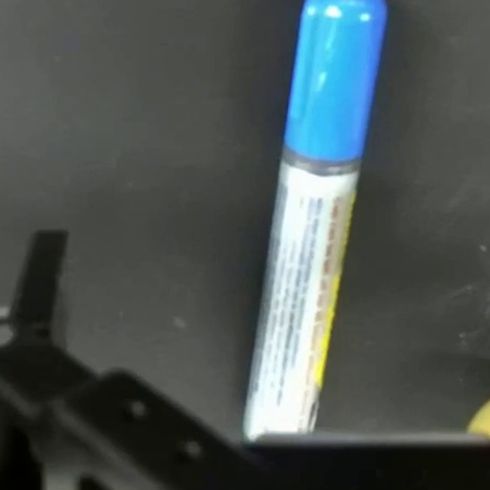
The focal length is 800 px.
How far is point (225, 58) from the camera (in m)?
0.184
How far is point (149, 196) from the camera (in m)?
0.200
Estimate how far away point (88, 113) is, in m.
0.190
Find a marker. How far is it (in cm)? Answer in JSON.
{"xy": [315, 230], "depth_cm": 18.9}
